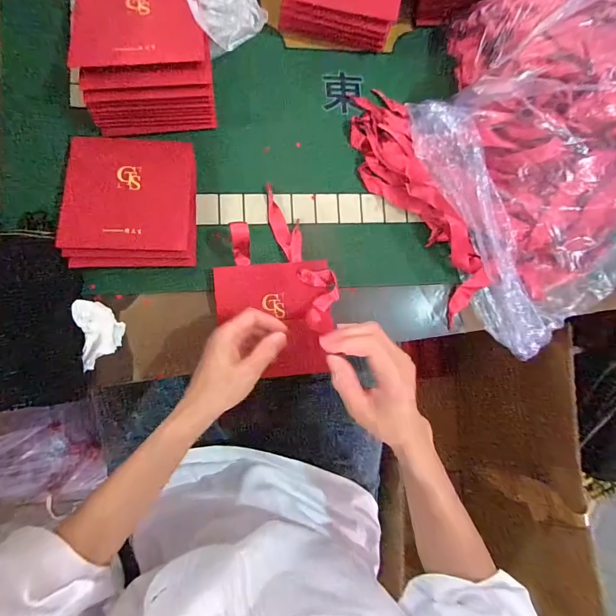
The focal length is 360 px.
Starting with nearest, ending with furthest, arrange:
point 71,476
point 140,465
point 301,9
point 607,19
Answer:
1. point 140,465
2. point 607,19
3. point 301,9
4. point 71,476

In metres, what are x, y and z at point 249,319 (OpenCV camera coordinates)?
(-0.064, 0.011, 0.378)

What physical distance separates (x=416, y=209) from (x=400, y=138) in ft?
0.301

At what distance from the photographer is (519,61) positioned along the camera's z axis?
384 mm

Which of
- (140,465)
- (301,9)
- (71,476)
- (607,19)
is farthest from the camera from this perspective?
(71,476)

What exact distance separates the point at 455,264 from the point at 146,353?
0.405 m

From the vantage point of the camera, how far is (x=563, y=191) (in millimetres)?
430

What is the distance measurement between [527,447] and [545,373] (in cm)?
14.5

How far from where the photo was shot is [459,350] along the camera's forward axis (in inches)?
32.34

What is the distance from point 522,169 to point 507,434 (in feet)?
1.730

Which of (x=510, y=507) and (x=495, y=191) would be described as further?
(x=510, y=507)

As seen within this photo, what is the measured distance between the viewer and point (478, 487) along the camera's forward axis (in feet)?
2.715

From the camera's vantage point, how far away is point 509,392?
72.9 centimetres

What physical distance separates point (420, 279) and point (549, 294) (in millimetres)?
164

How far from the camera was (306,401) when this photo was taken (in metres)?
0.551

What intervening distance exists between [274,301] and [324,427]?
21.7 cm

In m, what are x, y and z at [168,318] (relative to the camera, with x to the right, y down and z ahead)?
(-0.176, 0.011, 0.439)

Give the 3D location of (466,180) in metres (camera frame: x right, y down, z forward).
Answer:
(0.174, -0.143, 0.407)

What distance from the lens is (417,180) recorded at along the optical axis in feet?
1.465

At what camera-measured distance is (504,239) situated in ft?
1.410

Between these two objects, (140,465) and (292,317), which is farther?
(292,317)

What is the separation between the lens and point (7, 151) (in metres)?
0.389

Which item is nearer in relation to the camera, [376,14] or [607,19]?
[607,19]
